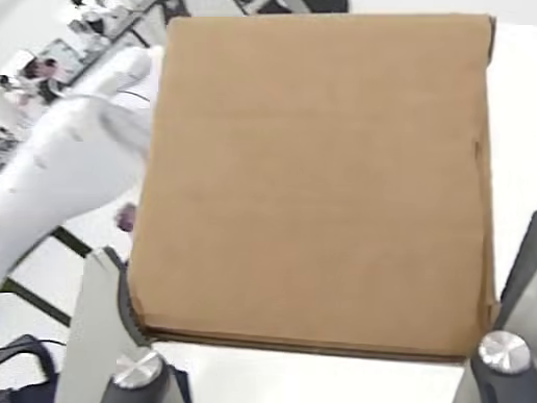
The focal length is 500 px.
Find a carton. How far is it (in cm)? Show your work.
Location: (318, 178)
Edge pixels: (143, 189), (491, 189)
Size in pixels = 491 - 143 = 348 px
Actual size ≈ 8.0 cm
Depth = focal length · actual size / size in pixels = 500 · 8.0 / 348 = 11.5 cm
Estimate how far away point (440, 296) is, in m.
0.10
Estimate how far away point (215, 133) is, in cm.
11.6
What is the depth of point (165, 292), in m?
0.11
